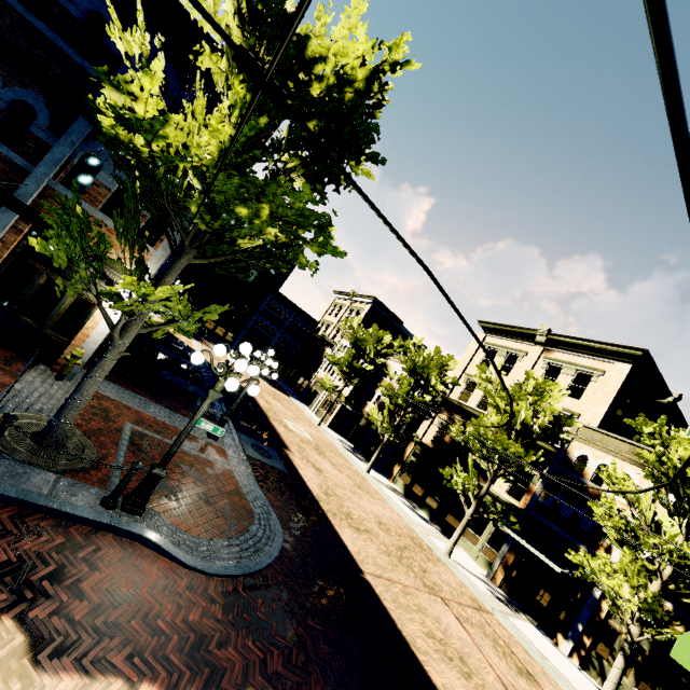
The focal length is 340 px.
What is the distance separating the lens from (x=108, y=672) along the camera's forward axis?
394cm

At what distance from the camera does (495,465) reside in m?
19.2

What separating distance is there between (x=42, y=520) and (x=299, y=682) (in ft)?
15.3

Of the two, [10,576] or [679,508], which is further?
[679,508]

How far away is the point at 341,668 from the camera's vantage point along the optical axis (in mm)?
6227

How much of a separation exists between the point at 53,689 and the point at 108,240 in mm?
7152

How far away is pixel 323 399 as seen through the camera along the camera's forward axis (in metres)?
36.4

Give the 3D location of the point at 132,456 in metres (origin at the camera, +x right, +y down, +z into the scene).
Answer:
(-4.94, 2.59, 8.00)

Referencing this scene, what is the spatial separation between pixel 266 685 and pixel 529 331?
25.2 m

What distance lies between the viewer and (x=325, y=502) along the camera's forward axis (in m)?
13.7

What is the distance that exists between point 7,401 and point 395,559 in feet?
41.0

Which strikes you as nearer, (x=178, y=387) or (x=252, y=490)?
(x=252, y=490)

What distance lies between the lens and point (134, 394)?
11.4 m

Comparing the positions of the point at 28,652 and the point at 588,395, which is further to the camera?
the point at 588,395

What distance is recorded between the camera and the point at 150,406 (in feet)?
36.8

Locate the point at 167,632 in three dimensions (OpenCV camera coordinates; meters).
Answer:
(-2.47, 4.00, 4.80)

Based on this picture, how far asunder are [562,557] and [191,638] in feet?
59.1

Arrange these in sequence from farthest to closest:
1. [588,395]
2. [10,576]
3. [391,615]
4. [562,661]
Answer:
1. [588,395]
2. [562,661]
3. [391,615]
4. [10,576]

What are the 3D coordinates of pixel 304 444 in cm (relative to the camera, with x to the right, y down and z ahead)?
(-245, 604, 2089)

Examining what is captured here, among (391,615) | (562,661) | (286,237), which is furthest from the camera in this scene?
(562,661)

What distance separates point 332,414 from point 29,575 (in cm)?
2978

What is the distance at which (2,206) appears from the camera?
8133mm

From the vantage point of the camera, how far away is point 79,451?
6.93 meters
